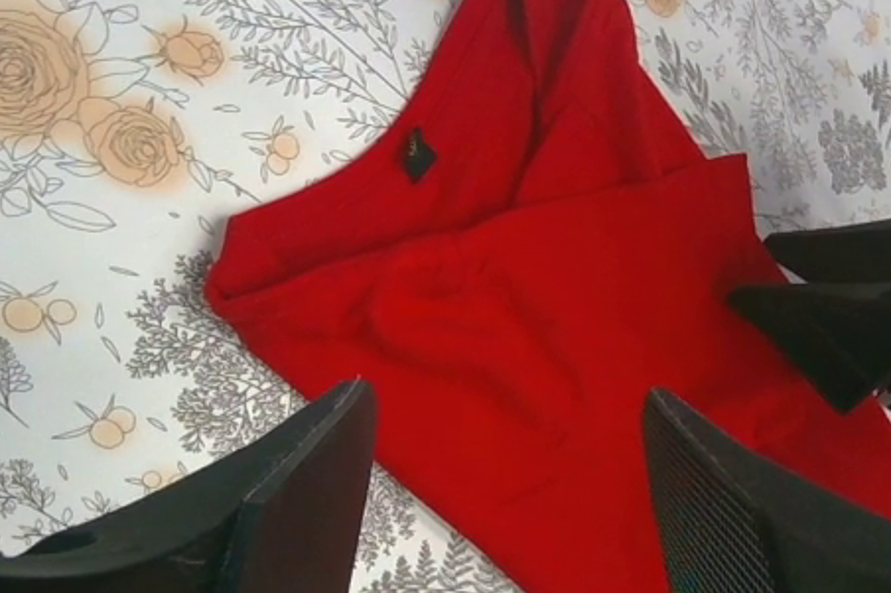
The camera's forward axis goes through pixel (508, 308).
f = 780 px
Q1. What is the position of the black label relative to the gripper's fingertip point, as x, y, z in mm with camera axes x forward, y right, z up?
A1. (164, -36, 77)

